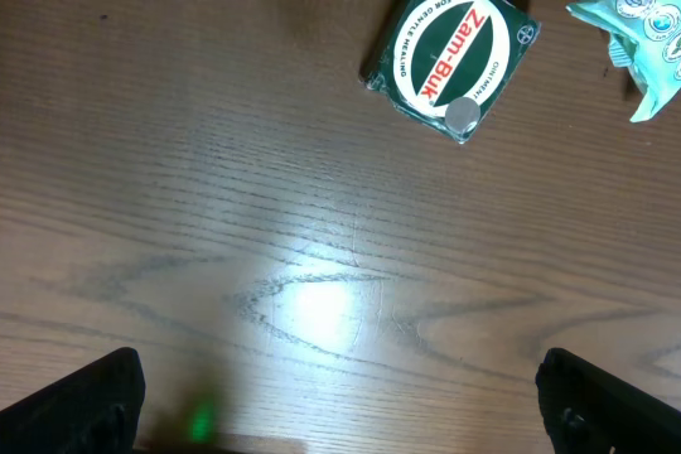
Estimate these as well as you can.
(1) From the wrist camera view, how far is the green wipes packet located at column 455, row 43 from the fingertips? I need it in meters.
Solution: Looks like 0.152 m.
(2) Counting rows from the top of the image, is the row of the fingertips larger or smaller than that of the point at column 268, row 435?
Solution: The row number is smaller for the fingertips.
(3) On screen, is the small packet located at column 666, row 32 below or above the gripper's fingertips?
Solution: In the photo, the small packet located at column 666, row 32 is above the gripper's fingertips.
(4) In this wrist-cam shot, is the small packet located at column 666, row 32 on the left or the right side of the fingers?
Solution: Right, as far as I can tell.
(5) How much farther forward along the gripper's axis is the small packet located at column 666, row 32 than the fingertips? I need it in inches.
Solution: About 4.8 in, forward only.
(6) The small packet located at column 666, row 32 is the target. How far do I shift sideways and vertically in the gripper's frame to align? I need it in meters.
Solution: Shift 0.141 m to the right and 0.071 m up.
